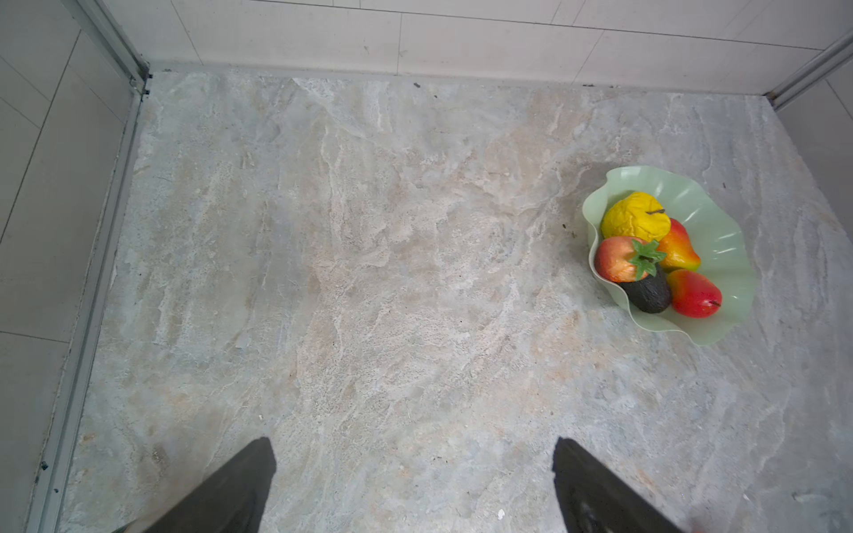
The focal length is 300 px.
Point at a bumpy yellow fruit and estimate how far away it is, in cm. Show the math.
Location: (638, 217)
Endpoints: (635, 236), (638, 192)
Size in the image = √((638 - 635)² + (236 - 192)²) = 44 px
Actual size ≈ 6.0 cm
Depth = focal length × actual size / size in the image = 300 × 6.0 / 44 = 40.9 cm
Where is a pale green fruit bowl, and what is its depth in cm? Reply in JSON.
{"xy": [712, 228], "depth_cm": 44.5}
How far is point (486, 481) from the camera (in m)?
0.315
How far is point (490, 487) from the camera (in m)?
0.314
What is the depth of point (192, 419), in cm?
29.6
